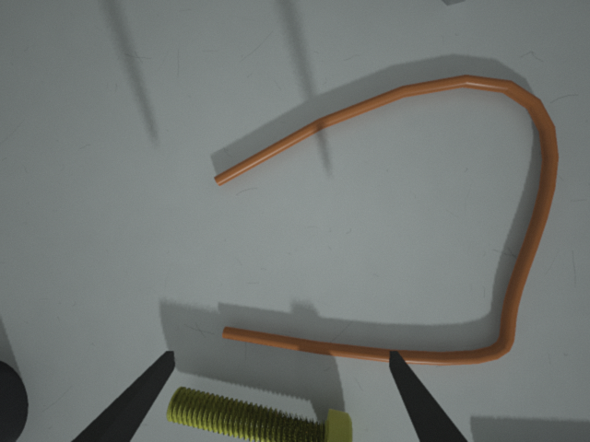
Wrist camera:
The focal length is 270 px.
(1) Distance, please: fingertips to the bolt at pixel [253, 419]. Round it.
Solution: 0.05 metres
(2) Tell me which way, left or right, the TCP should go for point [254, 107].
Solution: left
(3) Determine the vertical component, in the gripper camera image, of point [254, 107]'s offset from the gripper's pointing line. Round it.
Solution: 0.11 metres up
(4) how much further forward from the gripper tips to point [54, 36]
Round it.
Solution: 0.09 metres
